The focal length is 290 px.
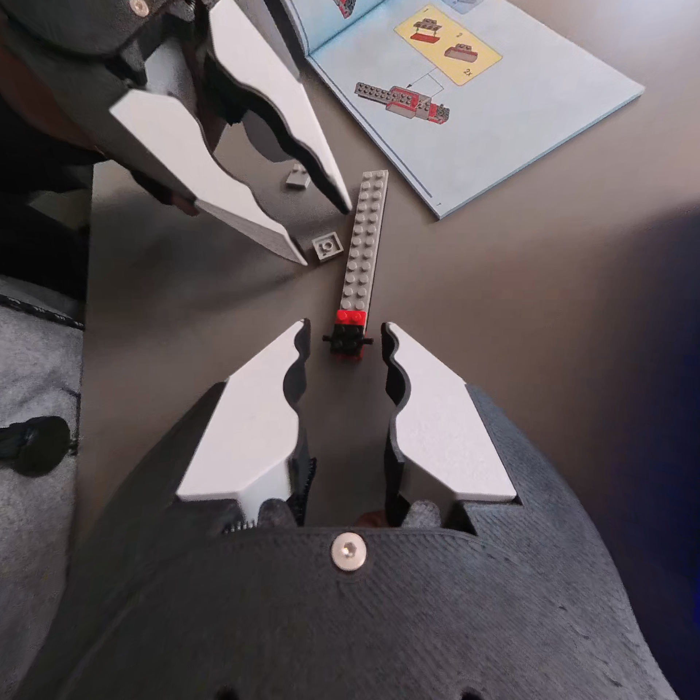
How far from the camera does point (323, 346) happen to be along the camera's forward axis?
0.17m

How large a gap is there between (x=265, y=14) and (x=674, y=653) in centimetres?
30.3

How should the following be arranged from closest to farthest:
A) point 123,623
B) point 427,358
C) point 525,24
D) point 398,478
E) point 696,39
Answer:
point 123,623 < point 398,478 < point 427,358 < point 696,39 < point 525,24

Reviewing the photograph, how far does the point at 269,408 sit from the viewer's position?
84 millimetres

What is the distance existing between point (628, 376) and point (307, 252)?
0.586ft

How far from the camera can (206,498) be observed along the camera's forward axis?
0.06m

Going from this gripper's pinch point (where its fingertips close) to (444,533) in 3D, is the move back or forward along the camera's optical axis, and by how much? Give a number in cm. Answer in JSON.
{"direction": "back", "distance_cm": 10.0}

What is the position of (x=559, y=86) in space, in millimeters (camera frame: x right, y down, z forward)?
(124, -156, 174)

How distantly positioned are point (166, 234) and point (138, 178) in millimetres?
86

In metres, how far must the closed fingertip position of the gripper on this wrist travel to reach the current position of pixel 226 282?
0.10

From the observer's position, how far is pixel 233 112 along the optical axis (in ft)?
0.51

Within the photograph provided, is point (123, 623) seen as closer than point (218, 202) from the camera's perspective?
Yes

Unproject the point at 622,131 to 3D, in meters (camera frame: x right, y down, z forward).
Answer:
(0.147, -0.118, 0.158)

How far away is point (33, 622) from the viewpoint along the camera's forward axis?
16.3 centimetres

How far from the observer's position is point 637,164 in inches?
5.96

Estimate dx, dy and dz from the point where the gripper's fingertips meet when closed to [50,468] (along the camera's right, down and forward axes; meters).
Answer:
(-0.187, 0.089, 0.031)

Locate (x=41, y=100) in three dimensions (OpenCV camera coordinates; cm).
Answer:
(-14.5, -11.7, 13.8)

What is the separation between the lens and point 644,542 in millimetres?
113

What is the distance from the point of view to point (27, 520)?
17.1 cm

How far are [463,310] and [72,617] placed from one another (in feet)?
0.53

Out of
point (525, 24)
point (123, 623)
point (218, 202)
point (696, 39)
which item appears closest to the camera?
point (123, 623)

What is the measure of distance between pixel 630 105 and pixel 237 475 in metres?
0.26

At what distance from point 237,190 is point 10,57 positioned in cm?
10.4

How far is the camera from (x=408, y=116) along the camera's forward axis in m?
0.20

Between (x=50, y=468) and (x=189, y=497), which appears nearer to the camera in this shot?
(x=189, y=497)

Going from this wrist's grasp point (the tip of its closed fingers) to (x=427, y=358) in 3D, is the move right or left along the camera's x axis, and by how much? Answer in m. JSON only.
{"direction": "right", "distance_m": 0.029}

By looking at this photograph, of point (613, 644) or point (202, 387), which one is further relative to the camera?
point (202, 387)
